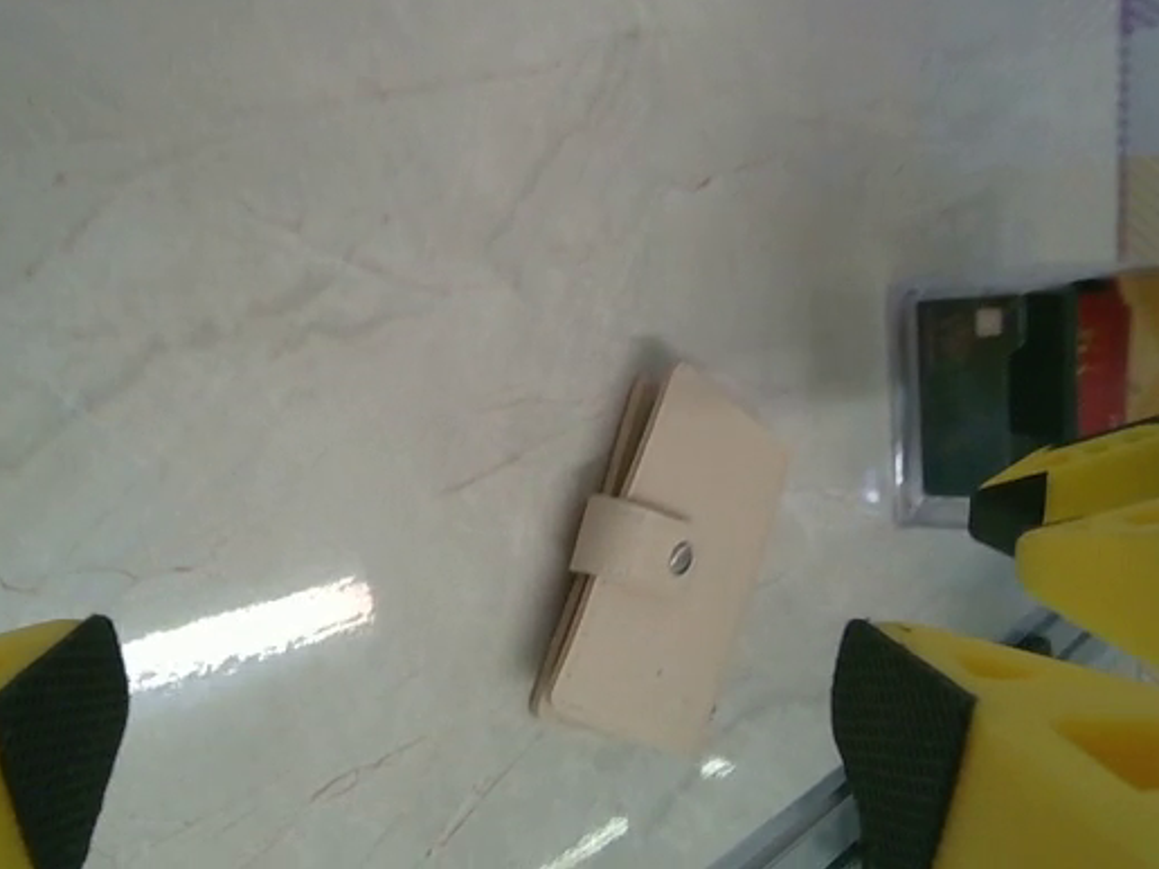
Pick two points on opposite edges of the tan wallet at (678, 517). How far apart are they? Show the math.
Real size ≈ 10.7 cm
Edge pixels: (612, 734), (718, 387)
Size in the image = √((718 − 612)² + (734 − 387)²) = 363 px
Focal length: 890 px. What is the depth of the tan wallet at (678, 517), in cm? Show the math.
Depth = focal length × real size / size in the image = 890 × 10.7 / 363 = 26.2 cm
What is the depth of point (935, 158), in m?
0.396
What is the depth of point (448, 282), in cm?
22.3
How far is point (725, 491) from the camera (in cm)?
28.0
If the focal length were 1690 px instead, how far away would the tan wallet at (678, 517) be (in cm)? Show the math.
Depth = focal length × real size / size in the image = 1690 × 10.7 / 363 = 49.8 cm
